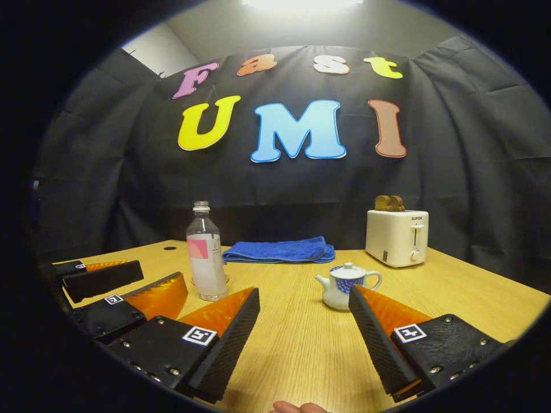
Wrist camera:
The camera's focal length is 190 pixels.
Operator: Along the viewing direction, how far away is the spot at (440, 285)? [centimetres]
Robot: 23.2cm.
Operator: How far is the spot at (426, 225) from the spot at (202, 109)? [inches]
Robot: About 39.1in.
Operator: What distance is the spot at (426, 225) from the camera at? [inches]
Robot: That's 14.1in.
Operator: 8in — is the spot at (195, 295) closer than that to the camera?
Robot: Nope.
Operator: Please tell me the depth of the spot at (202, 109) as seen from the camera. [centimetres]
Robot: Close to 70.0cm.
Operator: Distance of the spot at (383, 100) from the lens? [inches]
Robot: I'd estimate 23.2in.
